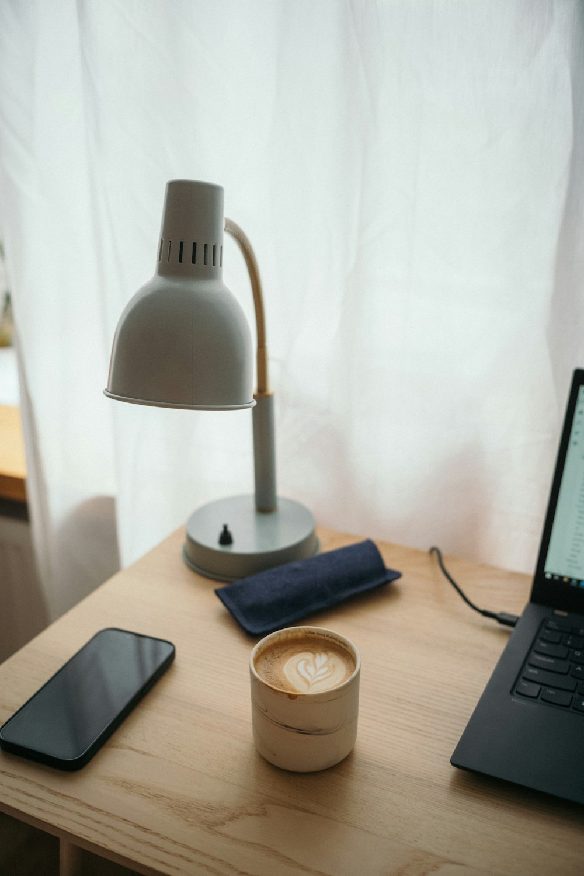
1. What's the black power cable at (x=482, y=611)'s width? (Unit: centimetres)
Approximately 0.4 centimetres
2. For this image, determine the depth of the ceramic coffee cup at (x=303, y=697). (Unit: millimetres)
Approximately 670 millimetres
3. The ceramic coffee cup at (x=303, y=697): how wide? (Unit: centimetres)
Approximately 7.6 centimetres
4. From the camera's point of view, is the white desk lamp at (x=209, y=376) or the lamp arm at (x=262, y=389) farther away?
The lamp arm
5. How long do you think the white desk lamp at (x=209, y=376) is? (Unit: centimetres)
Approximately 30.1 centimetres
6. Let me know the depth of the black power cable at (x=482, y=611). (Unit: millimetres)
Approximately 863 millimetres
